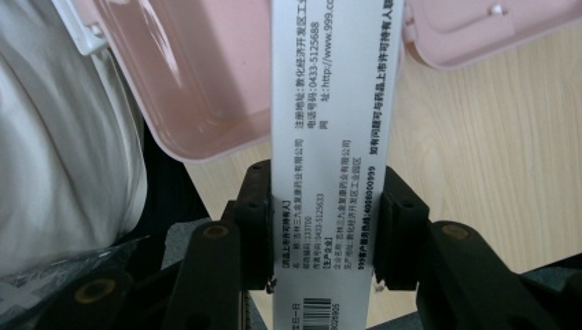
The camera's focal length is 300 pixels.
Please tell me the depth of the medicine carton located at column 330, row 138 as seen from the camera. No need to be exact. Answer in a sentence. The estimated depth of the medicine carton located at column 330, row 138 from the camera is 8 cm.
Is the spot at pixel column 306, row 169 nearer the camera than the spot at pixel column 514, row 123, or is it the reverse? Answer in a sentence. Comparing how far the spot at pixel column 306, row 169 and the spot at pixel column 514, row 123 are from the camera, the nearer is the spot at pixel column 306, row 169.
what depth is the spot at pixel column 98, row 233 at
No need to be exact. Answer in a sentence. The estimated depth of the spot at pixel column 98, row 233 from the camera is 33 cm.
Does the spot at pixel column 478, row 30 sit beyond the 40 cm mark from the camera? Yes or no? no
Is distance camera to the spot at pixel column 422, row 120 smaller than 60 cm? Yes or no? yes
